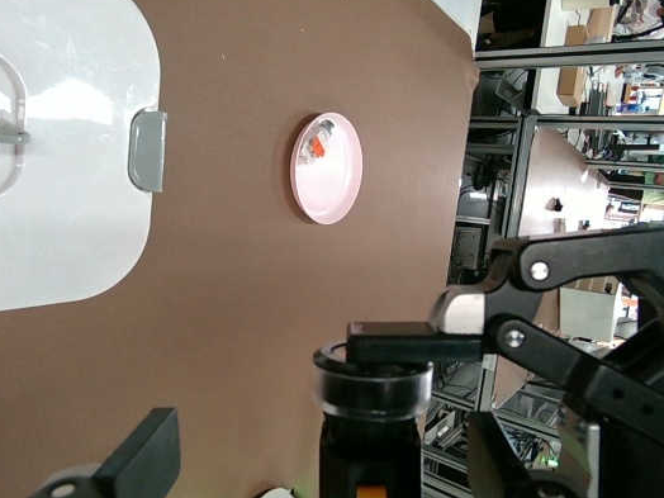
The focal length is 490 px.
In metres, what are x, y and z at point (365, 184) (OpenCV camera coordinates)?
(0.065, -0.124, 0.944)

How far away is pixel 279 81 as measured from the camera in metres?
0.716

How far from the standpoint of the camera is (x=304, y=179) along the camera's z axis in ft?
2.557

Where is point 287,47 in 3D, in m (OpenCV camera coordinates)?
(-0.065, -0.293, 0.718)

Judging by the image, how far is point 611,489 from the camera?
7.59 inches

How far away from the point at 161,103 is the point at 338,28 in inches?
14.61

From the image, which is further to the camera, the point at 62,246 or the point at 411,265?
the point at 411,265

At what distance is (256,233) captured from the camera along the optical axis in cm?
72.8

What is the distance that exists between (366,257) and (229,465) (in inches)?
17.74

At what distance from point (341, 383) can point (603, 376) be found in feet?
0.339

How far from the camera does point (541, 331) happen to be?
0.197 m

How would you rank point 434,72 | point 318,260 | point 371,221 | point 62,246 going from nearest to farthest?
point 62,246 → point 318,260 → point 371,221 → point 434,72

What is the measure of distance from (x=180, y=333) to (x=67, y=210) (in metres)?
0.319

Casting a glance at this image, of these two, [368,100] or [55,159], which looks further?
[368,100]

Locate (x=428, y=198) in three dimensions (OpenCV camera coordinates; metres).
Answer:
(0.235, -0.123, 1.181)

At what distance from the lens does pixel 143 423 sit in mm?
141

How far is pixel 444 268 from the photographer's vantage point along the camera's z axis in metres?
1.320

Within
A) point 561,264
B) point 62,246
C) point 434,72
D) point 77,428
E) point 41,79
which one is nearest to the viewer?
point 561,264

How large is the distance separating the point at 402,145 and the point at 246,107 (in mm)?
450

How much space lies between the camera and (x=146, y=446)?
0.130 metres

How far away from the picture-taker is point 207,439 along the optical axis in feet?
2.332

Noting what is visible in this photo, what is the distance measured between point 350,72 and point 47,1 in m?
0.584
